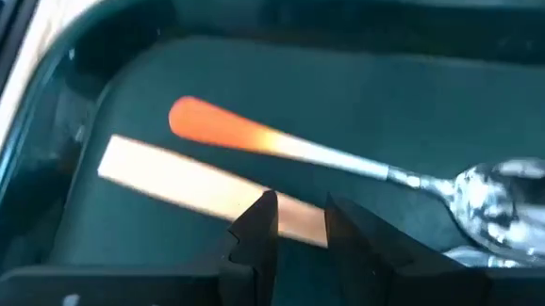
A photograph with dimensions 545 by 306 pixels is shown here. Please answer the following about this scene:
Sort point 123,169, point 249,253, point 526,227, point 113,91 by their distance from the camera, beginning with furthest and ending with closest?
point 113,91 > point 123,169 > point 526,227 > point 249,253

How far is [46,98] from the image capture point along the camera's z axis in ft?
0.46

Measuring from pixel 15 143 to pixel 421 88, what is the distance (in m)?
0.17

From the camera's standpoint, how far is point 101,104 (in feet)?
0.51

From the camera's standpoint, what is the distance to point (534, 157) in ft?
0.38

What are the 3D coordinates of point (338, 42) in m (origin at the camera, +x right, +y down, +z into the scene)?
(0.029, -0.049, 0.136)

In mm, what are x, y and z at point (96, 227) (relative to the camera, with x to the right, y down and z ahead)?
(-79, 33, 136)

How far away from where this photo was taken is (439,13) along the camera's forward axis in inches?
4.51

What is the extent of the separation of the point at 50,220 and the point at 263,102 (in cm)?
11.0

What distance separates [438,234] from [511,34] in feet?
0.27

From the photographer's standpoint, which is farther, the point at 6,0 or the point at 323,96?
the point at 6,0

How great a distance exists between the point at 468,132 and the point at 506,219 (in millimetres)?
36

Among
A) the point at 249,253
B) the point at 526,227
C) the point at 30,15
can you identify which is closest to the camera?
the point at 249,253

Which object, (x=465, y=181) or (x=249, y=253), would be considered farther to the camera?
(x=465, y=181)

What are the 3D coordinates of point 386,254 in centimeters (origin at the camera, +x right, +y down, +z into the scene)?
(2.3, 2.1, 6.2)

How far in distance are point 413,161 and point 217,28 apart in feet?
0.35

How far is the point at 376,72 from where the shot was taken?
5.25 inches

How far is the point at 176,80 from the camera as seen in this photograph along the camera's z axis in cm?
15.0

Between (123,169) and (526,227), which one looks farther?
(123,169)

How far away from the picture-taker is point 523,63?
12.2 cm

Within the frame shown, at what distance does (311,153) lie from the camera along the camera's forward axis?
0.13 m

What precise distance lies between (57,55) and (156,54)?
44 mm

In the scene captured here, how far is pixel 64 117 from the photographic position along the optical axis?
0.480 feet
